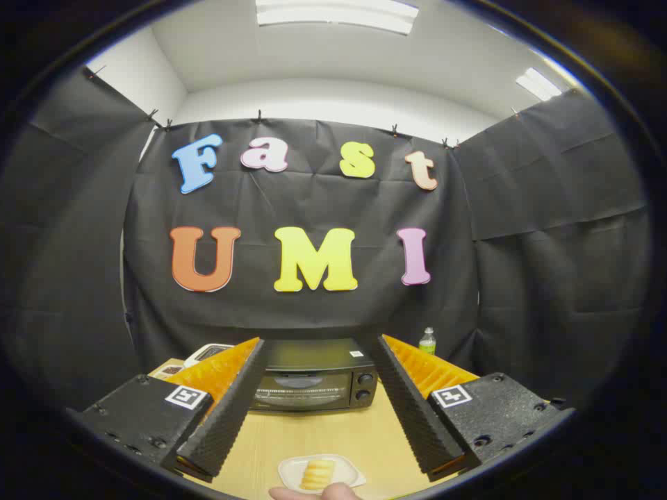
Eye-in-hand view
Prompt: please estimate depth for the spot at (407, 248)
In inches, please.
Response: ~40.6 inches.

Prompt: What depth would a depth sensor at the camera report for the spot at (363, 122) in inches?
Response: ~50.0 inches.

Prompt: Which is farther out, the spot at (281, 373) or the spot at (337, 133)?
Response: The spot at (337, 133).

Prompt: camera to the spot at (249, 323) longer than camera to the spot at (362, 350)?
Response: Yes.

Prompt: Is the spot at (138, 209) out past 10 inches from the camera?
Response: Yes.

